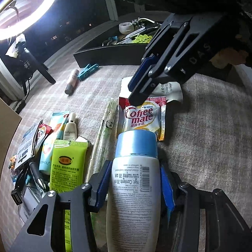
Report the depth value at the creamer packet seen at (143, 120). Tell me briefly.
Approximately 14.3 cm.
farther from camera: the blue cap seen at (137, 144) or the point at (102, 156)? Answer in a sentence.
The point at (102, 156) lies farther out.
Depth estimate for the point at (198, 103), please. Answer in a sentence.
It's about 14.4 cm away.
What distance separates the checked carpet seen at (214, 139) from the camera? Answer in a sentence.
It's roughly 11.5 cm from the lens.
